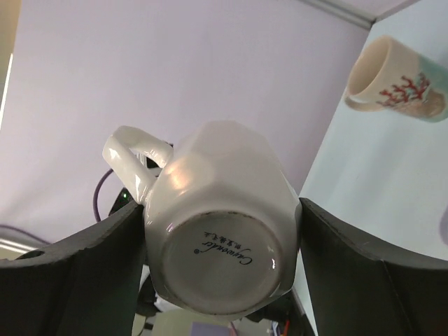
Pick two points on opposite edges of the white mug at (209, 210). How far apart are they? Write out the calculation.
Real size ≈ 6.2 cm
Edge pixels: (144, 236), (286, 180)
Size in the image = √((286 − 144)² + (236 − 180)²) = 153 px
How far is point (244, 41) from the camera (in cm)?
78.5
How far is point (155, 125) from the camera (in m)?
0.834
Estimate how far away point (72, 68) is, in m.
0.783
